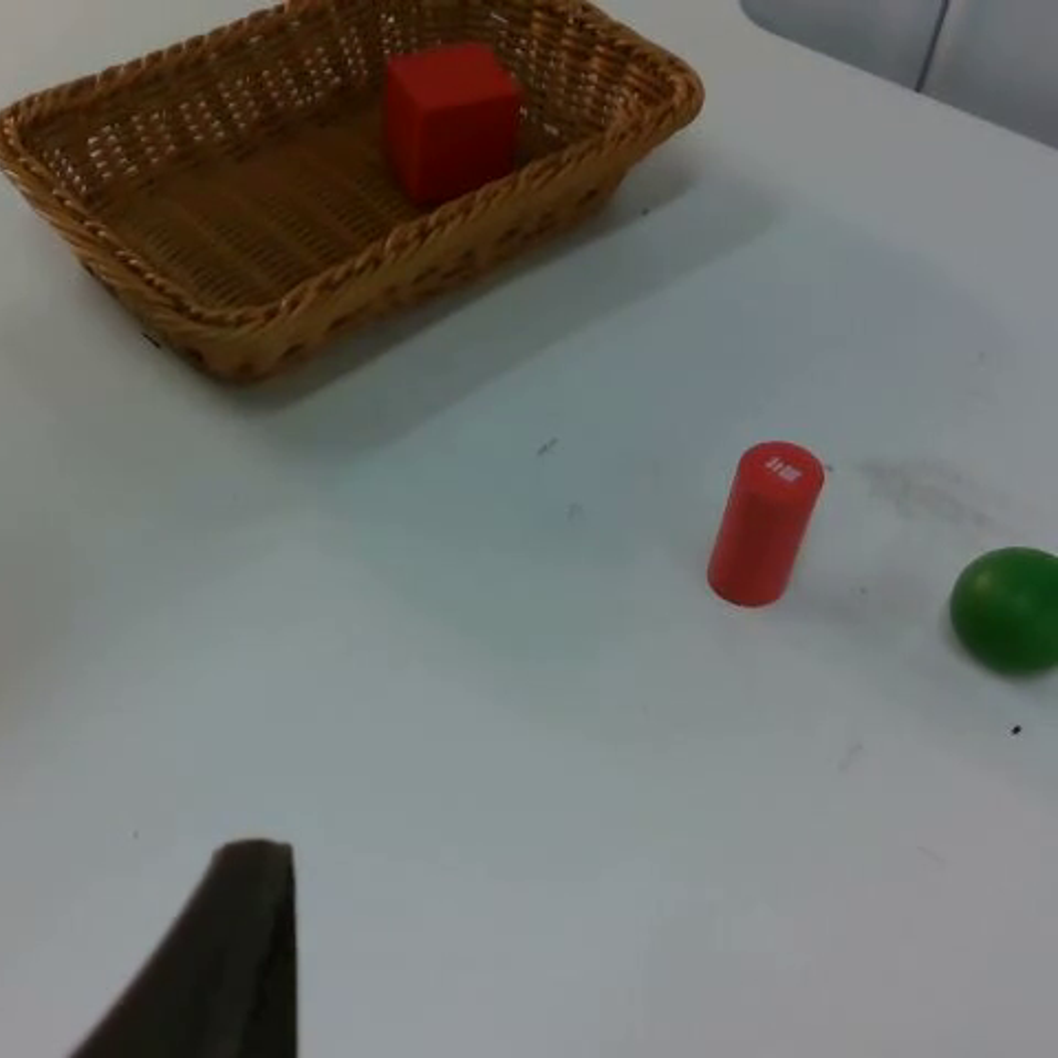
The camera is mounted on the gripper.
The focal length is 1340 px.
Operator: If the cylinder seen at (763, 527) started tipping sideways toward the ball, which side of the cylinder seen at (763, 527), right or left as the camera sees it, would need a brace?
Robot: Right.
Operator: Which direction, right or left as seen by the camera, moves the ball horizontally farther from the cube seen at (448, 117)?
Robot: Right.
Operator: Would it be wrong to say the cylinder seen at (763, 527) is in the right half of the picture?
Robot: No.
